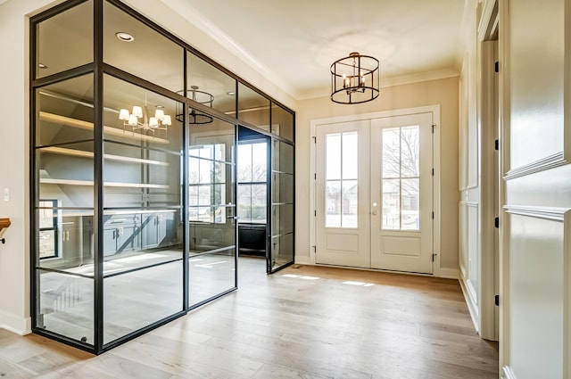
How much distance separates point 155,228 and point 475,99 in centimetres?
337

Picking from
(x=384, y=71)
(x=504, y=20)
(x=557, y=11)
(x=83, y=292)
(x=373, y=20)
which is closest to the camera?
(x=557, y=11)

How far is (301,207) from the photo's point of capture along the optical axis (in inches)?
223

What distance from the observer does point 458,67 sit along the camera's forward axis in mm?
4465

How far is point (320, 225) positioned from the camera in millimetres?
5508

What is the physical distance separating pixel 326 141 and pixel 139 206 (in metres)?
3.45

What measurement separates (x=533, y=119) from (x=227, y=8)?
2796 millimetres

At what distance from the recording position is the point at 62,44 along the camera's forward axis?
8.79ft

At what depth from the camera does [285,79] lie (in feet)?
16.5

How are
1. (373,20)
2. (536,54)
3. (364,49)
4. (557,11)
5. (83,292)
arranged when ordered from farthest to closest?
(364,49) > (373,20) > (83,292) > (536,54) > (557,11)

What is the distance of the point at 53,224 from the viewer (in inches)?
108

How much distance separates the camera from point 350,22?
11.0 feet

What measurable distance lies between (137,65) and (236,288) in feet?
9.12

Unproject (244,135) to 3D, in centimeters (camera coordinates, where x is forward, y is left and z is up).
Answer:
(589, 77, 99)

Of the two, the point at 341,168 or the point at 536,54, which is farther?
the point at 341,168

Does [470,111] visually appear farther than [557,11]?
Yes

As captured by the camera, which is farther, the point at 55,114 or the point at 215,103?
the point at 215,103

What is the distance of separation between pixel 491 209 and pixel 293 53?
2.91 metres

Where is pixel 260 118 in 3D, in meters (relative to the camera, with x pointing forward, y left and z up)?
(4.68, 0.38, 1.05)

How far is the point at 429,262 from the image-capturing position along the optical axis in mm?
4797

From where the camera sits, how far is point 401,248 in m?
4.95

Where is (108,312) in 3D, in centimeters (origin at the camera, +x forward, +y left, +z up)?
(266, 148, -103)

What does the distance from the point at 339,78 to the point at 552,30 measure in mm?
3892
